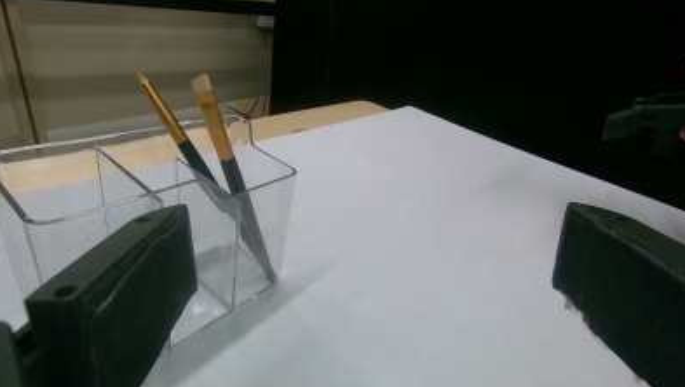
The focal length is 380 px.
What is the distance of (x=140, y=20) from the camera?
1317 millimetres

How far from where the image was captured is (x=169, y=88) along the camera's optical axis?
1.535 metres

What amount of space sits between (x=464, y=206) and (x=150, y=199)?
13.14 inches

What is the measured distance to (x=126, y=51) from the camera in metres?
1.328

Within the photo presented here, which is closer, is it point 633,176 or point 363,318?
point 363,318

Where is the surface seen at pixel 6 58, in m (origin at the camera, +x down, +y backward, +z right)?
(-0.388, -1.063, -0.965)

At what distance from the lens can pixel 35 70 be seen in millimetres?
1142

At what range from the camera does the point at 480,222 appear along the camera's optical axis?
388mm

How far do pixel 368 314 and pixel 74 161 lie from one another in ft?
0.620

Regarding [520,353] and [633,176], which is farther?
[633,176]

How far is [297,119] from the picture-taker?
1.971 ft

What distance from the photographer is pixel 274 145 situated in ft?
1.483

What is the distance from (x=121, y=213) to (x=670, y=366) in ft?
0.535

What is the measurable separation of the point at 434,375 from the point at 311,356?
0.241 feet

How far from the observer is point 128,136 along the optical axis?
19.0 cm

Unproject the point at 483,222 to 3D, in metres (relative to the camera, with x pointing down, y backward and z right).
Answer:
(0.029, -0.389, 0.144)

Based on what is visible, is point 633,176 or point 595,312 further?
point 633,176
